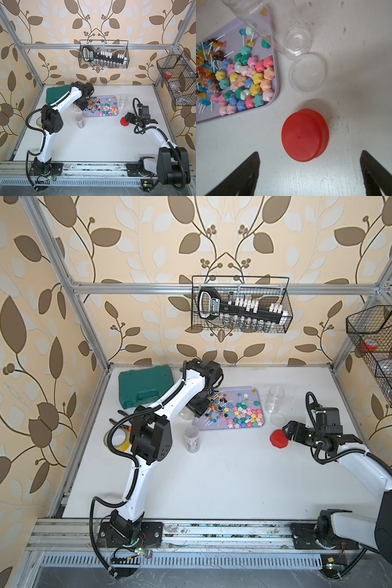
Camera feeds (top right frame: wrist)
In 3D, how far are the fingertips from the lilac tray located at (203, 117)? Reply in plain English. Measured from the fingertips, the lilac tray located at (203, 117) is 32.9 cm away.
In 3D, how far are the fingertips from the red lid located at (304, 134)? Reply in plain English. Measured from the fingertips, the red lid located at (304, 134) is 6.0 cm away.
